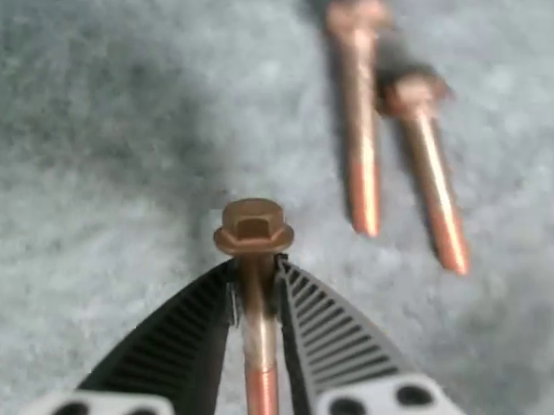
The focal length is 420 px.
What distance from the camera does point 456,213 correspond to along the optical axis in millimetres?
138

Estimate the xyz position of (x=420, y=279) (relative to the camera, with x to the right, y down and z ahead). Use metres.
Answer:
(0.051, 0.026, 0.150)

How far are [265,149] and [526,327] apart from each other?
0.386ft

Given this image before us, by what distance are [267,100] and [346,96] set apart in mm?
23

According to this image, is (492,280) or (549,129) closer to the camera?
(549,129)

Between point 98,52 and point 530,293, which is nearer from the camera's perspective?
point 98,52

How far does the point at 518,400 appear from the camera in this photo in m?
0.171

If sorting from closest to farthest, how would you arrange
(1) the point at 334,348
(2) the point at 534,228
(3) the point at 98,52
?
(1) the point at 334,348 → (3) the point at 98,52 → (2) the point at 534,228

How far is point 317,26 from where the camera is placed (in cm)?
11.9

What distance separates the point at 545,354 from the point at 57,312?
0.606 feet

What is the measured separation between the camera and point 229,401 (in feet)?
0.564

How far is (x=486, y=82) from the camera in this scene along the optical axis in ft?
0.409

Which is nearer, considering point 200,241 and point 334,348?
point 334,348

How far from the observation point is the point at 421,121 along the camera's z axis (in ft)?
0.414

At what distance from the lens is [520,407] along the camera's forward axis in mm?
172

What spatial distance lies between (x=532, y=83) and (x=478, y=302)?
0.077 m

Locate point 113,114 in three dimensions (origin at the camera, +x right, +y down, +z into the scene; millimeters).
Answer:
(-50, -28, 129)

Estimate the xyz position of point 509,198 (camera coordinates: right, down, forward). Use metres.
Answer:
(0.076, -0.003, 0.138)

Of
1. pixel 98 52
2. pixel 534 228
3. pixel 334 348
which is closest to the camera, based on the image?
pixel 334 348

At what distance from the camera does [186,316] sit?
103 millimetres

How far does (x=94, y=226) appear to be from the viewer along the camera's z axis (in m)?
0.143

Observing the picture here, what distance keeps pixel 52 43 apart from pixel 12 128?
1.20 inches

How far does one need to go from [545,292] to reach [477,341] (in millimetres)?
30
